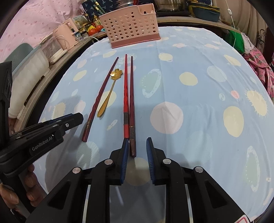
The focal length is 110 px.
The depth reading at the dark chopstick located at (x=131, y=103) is 16.8 centimeters.
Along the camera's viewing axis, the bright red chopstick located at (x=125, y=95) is 17.7 centimeters out.
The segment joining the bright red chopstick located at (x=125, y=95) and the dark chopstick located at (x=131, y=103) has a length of 1.9 centimeters.
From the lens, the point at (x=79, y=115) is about 14.9 centimeters away.
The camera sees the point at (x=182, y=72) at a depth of 17.9 centimeters.
